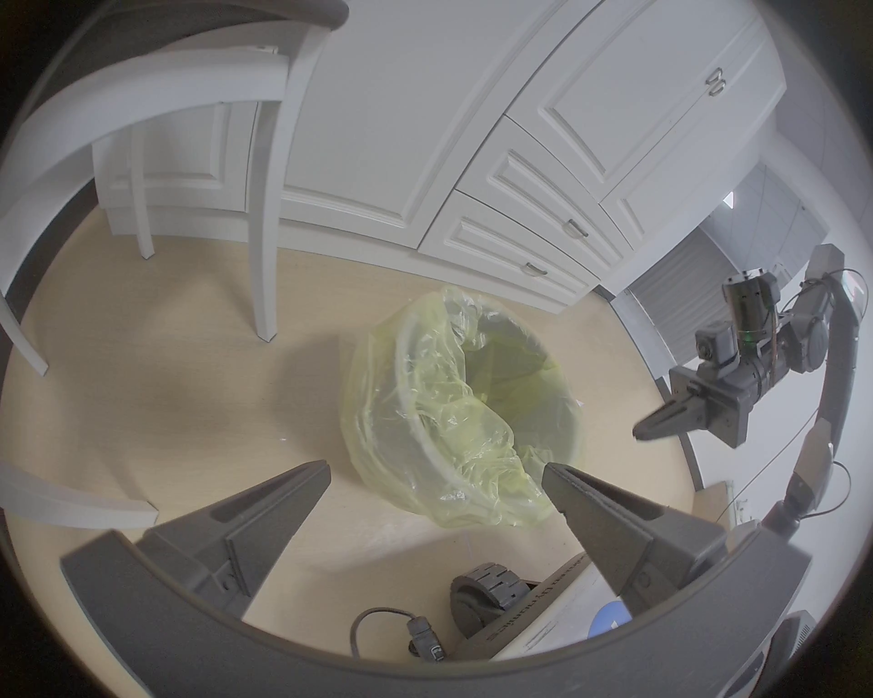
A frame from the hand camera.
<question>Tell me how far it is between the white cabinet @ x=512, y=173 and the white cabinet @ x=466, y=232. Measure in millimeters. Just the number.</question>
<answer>178</answer>
